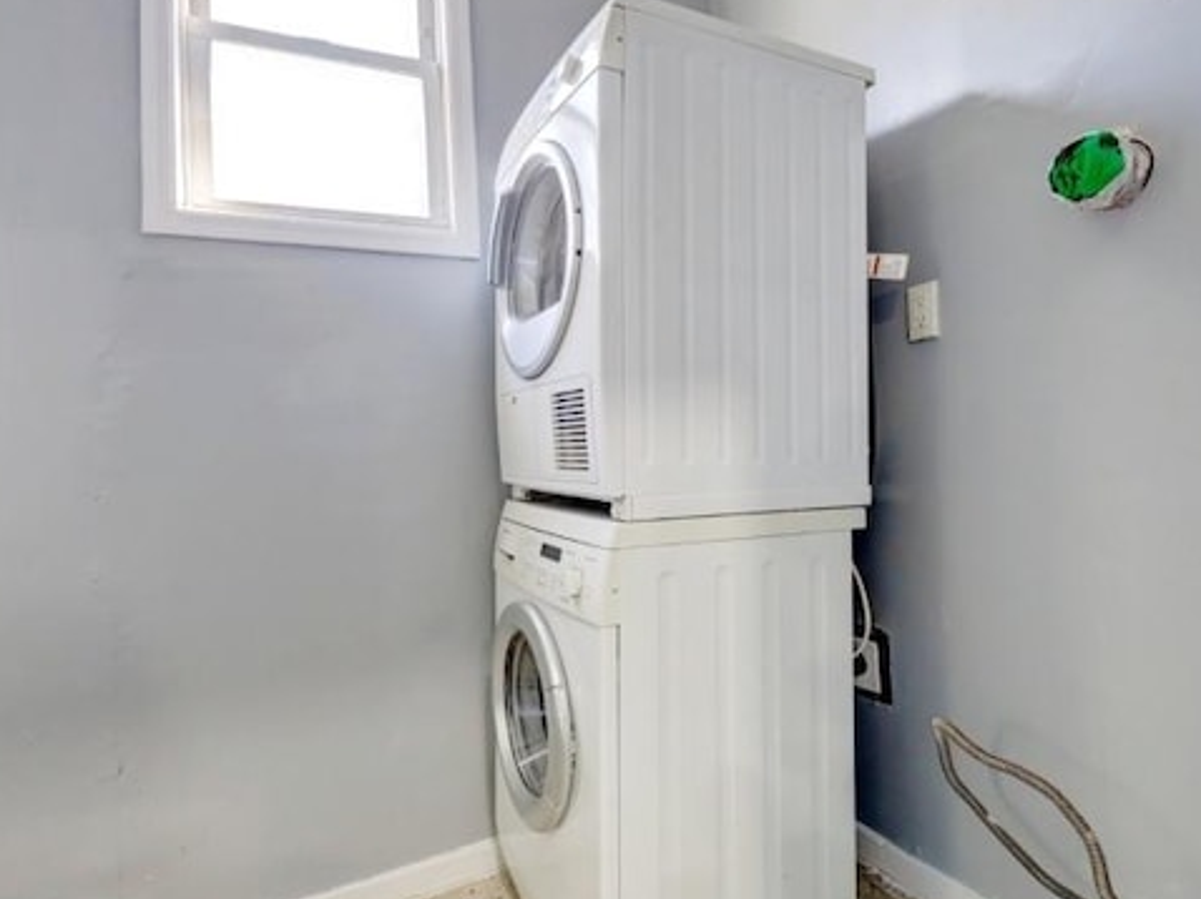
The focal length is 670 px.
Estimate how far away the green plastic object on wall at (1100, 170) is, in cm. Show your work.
Endpoints: (1048, 169), (1153, 169)
Physical size ≈ 16.8 cm
Apparent size = 1153 - 1048 = 105 px
Depth = focal length * physical size / apparent size = 670 * 16.8 / 105 = 107.2 cm
